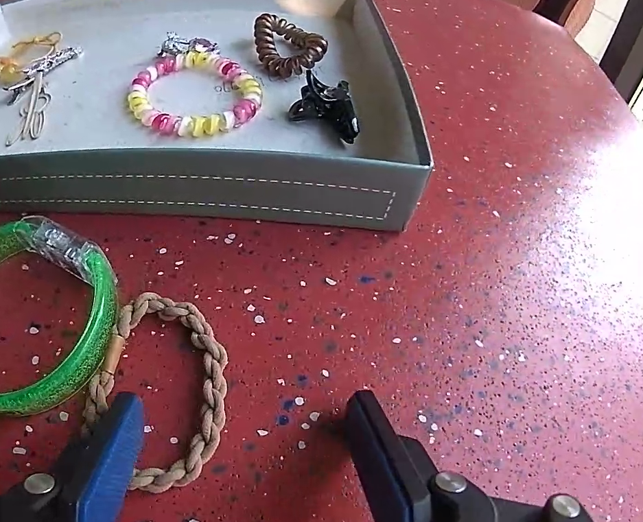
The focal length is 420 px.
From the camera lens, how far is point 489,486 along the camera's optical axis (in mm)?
118

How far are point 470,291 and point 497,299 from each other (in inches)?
0.50

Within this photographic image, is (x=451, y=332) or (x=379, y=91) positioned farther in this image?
(x=379, y=91)

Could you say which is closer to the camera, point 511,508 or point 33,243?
point 511,508

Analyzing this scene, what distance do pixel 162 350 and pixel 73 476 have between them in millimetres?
64

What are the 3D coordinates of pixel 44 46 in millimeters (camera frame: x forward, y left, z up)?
(223, 184, 159)

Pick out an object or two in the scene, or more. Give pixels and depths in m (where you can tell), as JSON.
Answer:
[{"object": "braided tan band", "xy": [179, 375]}, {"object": "round red speckled table", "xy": [529, 306], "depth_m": 0.160}, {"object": "green bangle", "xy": [35, 320]}, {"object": "grey tray", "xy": [131, 186], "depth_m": 0.139}, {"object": "pink-yellow coil bracelet", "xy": [196, 97]}]

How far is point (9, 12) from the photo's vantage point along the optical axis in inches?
8.97

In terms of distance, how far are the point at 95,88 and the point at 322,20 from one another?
0.539 ft

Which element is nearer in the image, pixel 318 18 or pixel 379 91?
pixel 379 91

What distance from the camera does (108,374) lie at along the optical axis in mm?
114

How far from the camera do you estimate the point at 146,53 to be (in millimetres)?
218

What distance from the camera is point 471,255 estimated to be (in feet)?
0.554

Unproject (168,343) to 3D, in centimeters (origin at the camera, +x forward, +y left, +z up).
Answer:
(12.8, 4.9, -2.7)

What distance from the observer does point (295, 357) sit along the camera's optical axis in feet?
0.437

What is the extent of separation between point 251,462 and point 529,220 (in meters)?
0.163

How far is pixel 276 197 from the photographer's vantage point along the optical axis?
149 mm

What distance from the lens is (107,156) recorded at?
12.6 centimetres
